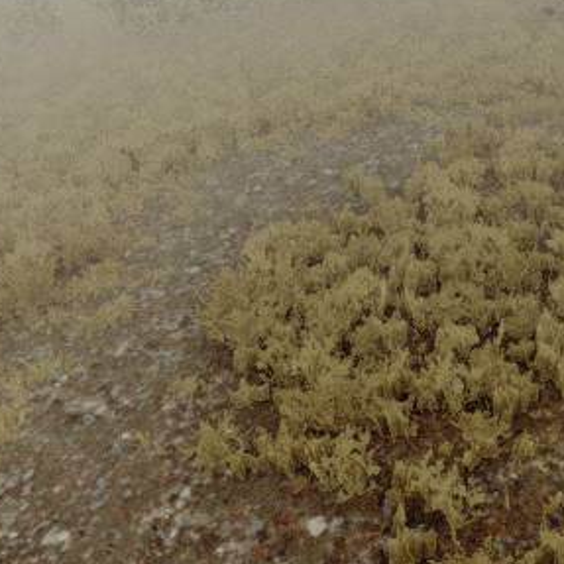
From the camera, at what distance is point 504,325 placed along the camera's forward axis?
644cm

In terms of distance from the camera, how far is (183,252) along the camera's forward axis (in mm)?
9721

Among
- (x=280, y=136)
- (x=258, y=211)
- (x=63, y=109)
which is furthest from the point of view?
(x=63, y=109)

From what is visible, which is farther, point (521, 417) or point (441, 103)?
point (441, 103)

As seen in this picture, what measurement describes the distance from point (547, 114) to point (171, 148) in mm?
7452

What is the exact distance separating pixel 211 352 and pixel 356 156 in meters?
5.58

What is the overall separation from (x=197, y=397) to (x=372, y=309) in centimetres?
210

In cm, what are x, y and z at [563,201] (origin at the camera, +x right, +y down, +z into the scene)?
(418, -119, 876)

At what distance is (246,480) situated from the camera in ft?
19.5

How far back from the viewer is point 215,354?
7.52 metres

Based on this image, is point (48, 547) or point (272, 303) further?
point (272, 303)

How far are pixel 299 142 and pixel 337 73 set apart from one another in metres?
3.34

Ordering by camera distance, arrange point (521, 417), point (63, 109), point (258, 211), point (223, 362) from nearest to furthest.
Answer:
point (521, 417)
point (223, 362)
point (258, 211)
point (63, 109)

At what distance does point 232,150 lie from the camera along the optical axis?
1304 cm

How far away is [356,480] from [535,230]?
428cm

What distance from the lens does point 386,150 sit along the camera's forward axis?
11595mm

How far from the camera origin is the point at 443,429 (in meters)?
5.87

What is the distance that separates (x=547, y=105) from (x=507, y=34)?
18.3 ft

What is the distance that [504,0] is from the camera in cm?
1917

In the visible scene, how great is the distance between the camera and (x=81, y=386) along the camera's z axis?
758 cm

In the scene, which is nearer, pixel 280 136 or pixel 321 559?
pixel 321 559

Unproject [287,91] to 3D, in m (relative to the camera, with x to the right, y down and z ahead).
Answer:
(0.16, -4.54, 14.50)
